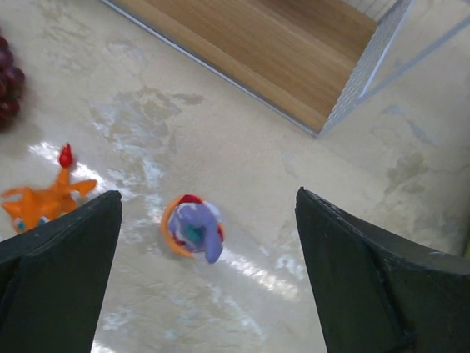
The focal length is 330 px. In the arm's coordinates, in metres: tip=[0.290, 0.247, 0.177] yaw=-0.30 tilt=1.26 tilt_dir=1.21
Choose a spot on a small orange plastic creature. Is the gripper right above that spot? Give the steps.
Small orange plastic creature: at (42, 206)
Where the gripper would land: (184, 229)
Error right in the picture ≈ -0.102 m
Error up in the picture ≈ 0.016 m
Picture right, in the arm's axes = (cos(yaw), sin(yaw)) = (cos(-0.30), sin(-0.30)) = (0.955, -0.296)
Picture up, in the arm's axes = (-sin(yaw), cos(yaw)) = (0.296, 0.955)
Move = error right × picture right + error up × picture up = -0.102 × (0.955, -0.296) + 0.016 × (0.296, 0.955) = (-0.093, 0.045) m
Goal = tip + move = (0.290, 0.247) + (-0.093, 0.045) = (0.197, 0.292) m
Length of the move = √((-0.093)² + 0.045²) = 0.103 m
Lined up (within 0.02 m)? 0.103 ≥ 0.02, so no
